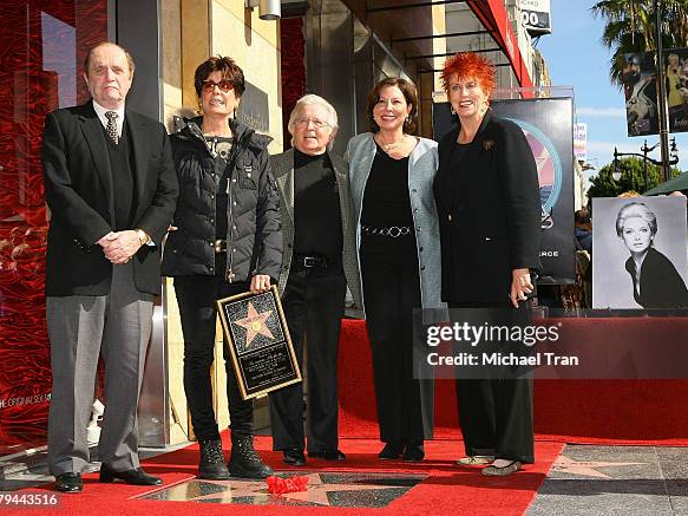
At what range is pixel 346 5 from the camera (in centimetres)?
1075

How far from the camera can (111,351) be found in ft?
15.5

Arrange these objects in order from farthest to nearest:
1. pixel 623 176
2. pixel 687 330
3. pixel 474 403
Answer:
pixel 623 176
pixel 687 330
pixel 474 403

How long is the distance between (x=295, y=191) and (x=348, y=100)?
224 inches

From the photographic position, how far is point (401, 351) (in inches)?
215

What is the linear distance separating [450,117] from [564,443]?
9.25ft

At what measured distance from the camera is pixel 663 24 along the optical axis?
144 ft

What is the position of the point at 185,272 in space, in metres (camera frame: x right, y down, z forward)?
(-0.76, 0.07, 4.84)

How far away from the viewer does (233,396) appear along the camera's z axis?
499 cm

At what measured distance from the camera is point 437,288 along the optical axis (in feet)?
17.4

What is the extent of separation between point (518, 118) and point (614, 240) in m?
1.60

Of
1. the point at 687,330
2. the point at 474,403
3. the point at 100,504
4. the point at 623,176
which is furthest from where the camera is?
the point at 623,176

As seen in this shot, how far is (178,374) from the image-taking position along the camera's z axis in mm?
6446

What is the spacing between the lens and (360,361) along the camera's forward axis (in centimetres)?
659

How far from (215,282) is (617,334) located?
2.67 meters

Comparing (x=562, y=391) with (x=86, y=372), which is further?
(x=562, y=391)

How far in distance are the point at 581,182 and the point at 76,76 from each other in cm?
7157

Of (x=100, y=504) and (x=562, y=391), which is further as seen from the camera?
(x=562, y=391)

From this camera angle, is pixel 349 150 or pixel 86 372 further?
pixel 349 150

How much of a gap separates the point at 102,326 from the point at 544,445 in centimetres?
282

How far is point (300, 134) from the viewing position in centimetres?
545

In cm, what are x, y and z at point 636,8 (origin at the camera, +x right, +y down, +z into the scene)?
(1346, -1145, 4623)

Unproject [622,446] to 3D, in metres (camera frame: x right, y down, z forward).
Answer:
(1.67, 1.13, 6.03)
